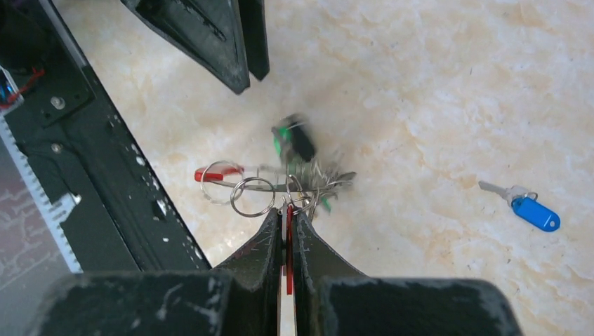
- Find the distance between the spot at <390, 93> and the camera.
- 14 in
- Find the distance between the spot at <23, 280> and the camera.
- 13 in
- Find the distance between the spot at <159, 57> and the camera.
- 15 in
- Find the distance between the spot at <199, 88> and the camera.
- 14 in
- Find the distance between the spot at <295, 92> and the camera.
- 14 in
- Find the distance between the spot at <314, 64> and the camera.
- 14 in
